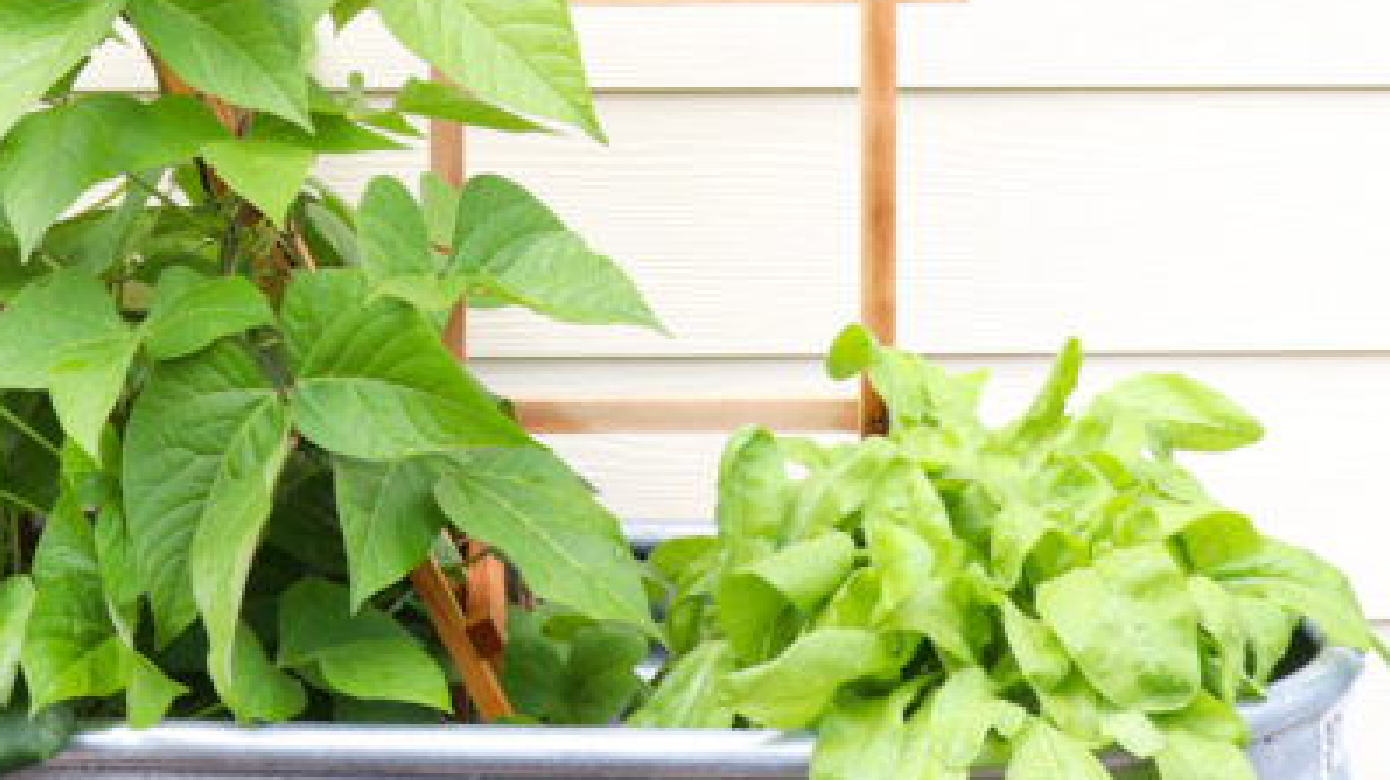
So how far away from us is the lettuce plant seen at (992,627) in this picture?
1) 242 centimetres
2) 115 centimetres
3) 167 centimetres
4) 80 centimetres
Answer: 3
